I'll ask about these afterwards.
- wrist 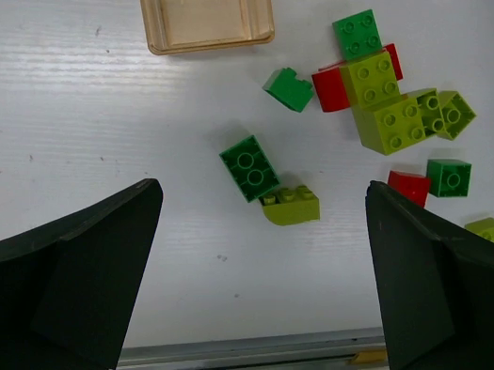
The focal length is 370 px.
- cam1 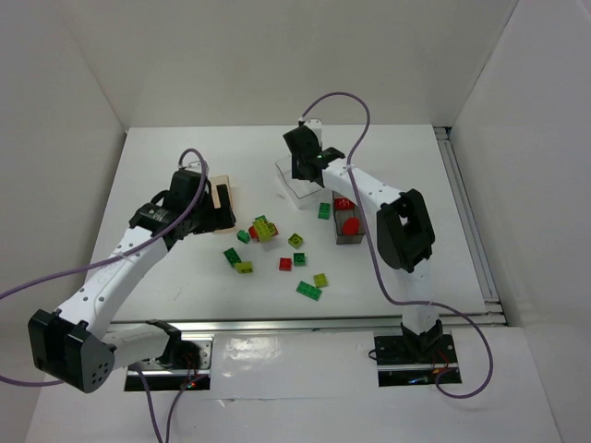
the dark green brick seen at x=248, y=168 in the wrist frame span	1.8 inches
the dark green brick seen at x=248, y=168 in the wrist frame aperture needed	1.3 inches
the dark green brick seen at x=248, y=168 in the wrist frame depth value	11.8 inches
